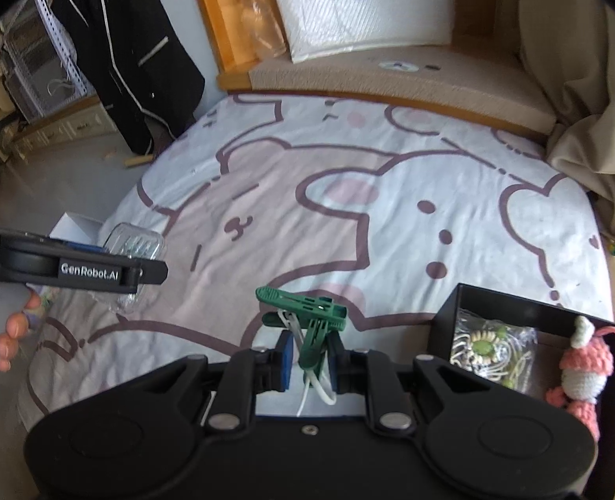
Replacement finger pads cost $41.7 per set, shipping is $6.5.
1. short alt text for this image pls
Robot gripper over cartoon-print cloth
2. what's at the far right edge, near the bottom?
It's a pink and white crocheted figure.
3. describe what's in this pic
A black gripper holds a green plastic clip-like object with a white cord over a cartoon-print cloth, with an open black box on the right and another gripper arm on the left.
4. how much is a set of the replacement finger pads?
A set costs $41.7.
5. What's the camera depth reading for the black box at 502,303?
168 millimetres
